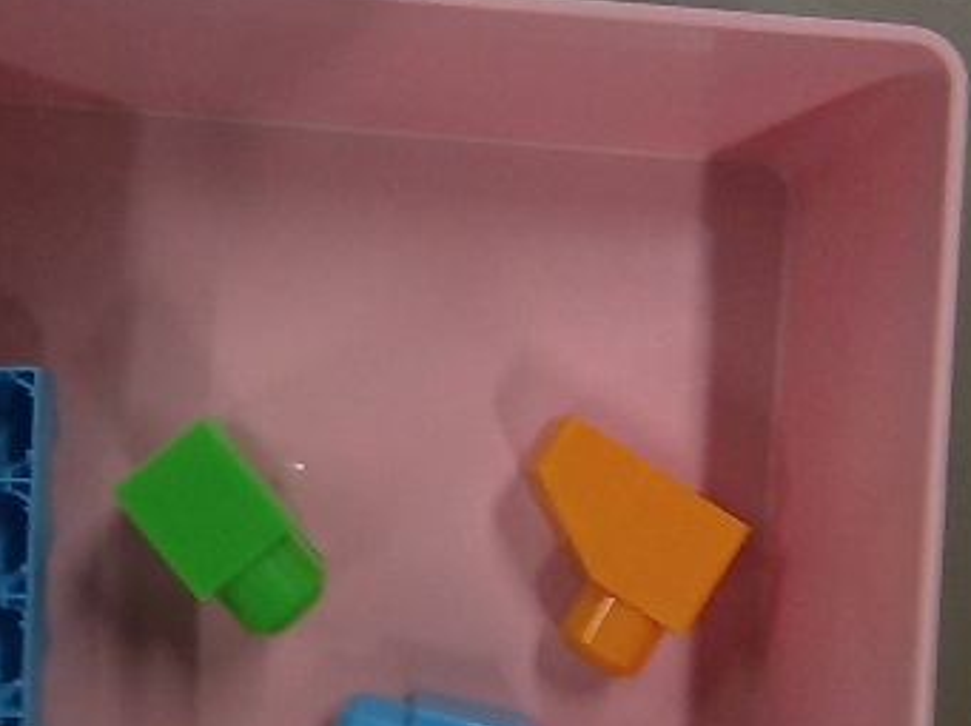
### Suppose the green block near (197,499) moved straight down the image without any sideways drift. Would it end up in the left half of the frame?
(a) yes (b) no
a

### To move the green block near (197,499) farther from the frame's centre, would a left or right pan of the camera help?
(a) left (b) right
b

